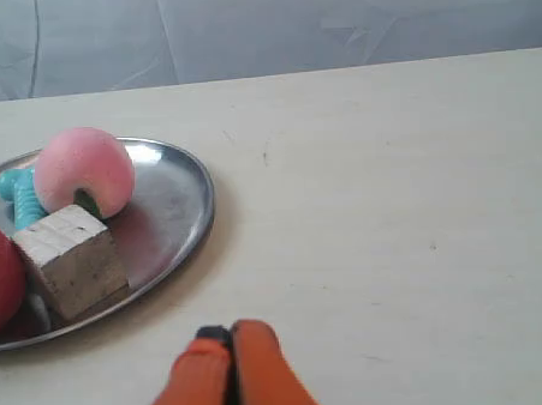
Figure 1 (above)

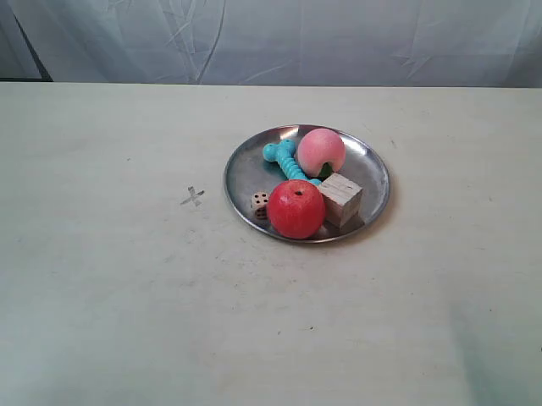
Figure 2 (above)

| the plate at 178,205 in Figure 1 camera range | 48.8cm |
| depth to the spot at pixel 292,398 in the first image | 8.8cm |
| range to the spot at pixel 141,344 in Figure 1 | 36.4cm |
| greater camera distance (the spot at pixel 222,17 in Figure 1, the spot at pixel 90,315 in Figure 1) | the spot at pixel 222,17 in Figure 1 |
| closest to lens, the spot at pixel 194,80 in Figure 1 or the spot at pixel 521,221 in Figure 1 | the spot at pixel 521,221 in Figure 1 |
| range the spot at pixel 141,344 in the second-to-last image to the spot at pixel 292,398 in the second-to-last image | 29.5cm |
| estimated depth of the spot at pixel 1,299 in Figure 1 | 35.9cm |
